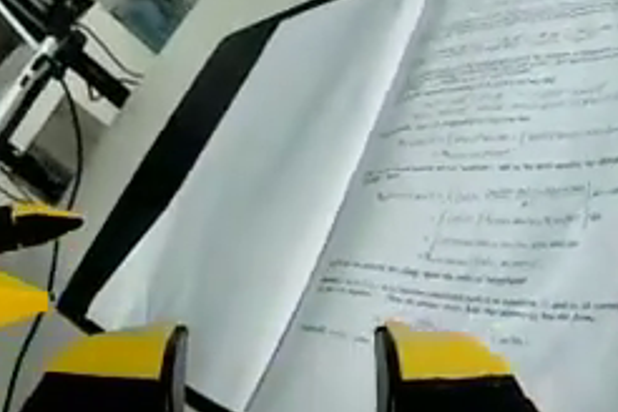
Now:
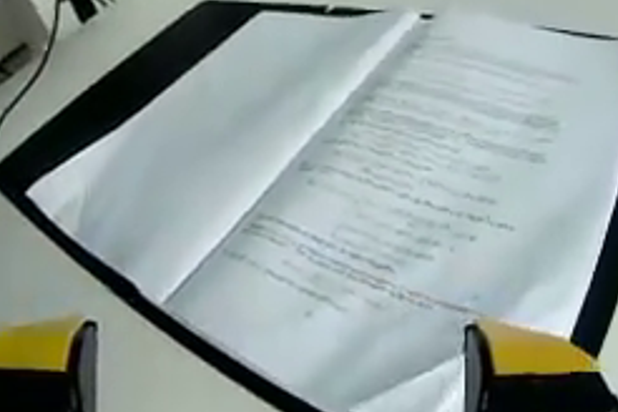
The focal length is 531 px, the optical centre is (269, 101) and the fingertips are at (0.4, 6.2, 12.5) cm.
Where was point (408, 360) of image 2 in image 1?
[588, 410]
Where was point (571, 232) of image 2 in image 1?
out of view
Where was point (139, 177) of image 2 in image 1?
[196, 255]
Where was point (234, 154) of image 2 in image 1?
[289, 192]
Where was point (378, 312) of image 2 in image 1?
[521, 351]
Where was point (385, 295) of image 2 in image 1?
[524, 321]
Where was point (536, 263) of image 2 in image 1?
out of view
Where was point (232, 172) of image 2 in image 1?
[291, 215]
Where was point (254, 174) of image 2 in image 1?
[316, 210]
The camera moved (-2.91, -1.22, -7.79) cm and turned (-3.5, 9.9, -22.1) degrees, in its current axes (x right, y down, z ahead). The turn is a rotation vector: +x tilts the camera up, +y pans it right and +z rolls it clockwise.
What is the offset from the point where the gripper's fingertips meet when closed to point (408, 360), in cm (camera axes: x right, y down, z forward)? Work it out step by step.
Match in image 1: (588, 410)
Lens distortion: too large to triangulate
Depth ≈ 19.3 cm
Right of the camera ≈ 5.6 cm
Down from the camera ≈ 10.6 cm
Offset = (right, down, depth) - fingertips = (5.6, 10.6, 19.3) - (0.4, 6.2, 12.5) = (5.2, 4.4, 6.8) cm
Between the fingers? no
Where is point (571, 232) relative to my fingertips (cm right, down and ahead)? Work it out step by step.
Match in image 1: out of view, so can't triangulate
Depth ≈ 21.6 cm
Right of the camera ≈ 14.2 cm
Down from the camera ≈ 6.2 cm
Offset = (right, down, depth) - fingertips = (14.2, 6.2, 21.6) - (0.4, 6.2, 12.5) = (13.8, 0.0, 9.1) cm
Between the fingers? no
